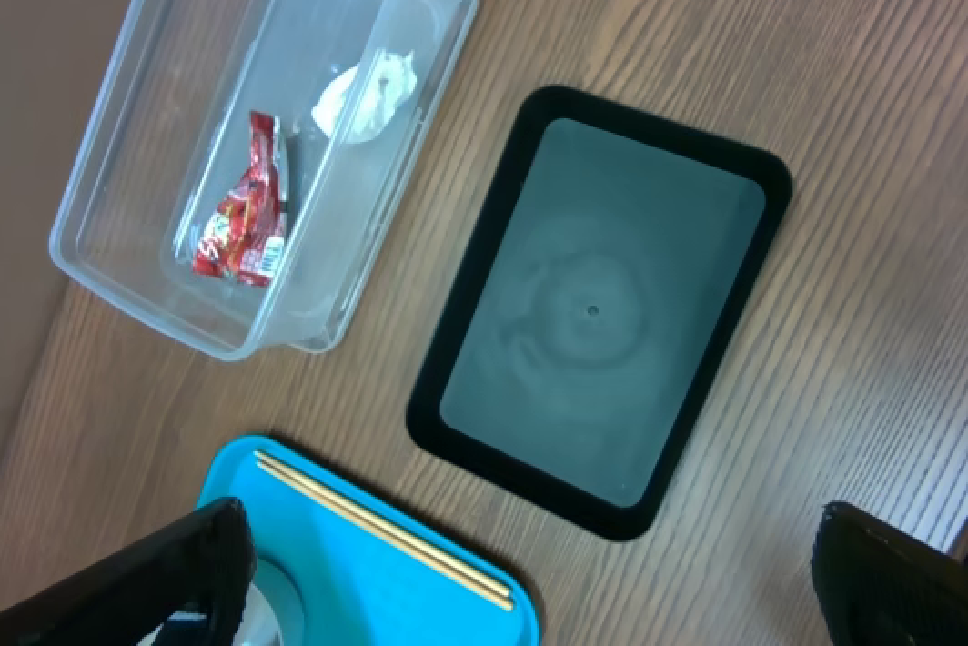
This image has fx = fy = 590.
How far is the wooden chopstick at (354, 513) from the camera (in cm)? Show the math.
Real size ≈ 23.9 cm
Edges: (257, 460), (512, 601)
Size in pixels = √((512 - 257)² + (601 - 460)²) = 291 px
Distance from the camera = focal length · real size / size in pixels = 590 · 23.9 / 291 = 48.5 cm
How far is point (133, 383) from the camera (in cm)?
52.9
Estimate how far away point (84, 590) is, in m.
0.063
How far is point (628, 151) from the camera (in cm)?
42.3
